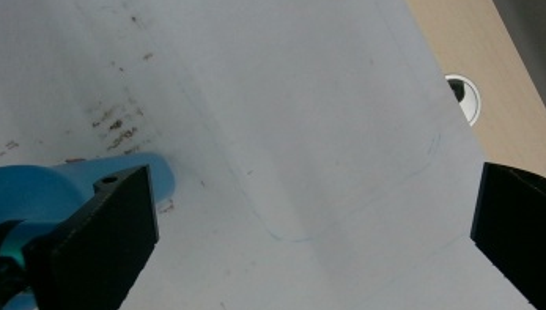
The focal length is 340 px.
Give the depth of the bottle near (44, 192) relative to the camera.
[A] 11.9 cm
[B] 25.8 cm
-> [A] 11.9 cm
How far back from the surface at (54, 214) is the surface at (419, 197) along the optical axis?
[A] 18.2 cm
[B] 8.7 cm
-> [A] 18.2 cm
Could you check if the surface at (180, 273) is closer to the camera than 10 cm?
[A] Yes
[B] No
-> [B] No
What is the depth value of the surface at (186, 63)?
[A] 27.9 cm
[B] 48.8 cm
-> [A] 27.9 cm
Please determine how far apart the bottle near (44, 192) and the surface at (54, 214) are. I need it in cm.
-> 0.9 cm
